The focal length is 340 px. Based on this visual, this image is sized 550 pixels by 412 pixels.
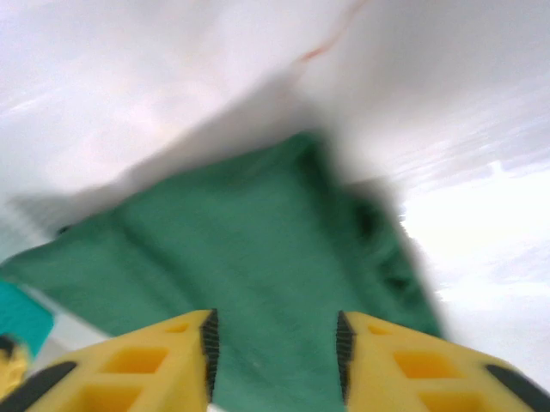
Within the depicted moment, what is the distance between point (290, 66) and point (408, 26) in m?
0.033

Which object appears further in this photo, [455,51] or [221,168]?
[221,168]

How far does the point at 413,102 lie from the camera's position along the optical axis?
0.092m

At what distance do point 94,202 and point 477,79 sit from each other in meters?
0.198

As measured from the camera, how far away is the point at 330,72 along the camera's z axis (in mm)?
96

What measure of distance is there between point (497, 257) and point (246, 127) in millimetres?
98

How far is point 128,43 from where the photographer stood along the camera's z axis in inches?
4.57

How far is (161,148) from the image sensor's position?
0.145 m

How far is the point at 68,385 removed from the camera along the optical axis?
56 millimetres

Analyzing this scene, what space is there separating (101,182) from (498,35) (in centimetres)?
18.1

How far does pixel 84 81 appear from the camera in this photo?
136 millimetres

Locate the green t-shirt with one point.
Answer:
[258, 257]

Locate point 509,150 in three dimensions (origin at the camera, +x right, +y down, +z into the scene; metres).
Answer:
(0.064, -0.015, 0.091)

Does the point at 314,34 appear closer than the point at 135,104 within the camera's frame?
Yes

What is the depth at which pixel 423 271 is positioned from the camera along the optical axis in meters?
0.132

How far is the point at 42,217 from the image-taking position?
0.802ft

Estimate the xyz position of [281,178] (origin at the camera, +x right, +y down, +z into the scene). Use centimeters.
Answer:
(0.3, -1.0, 11.9)

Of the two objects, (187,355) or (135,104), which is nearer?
(187,355)
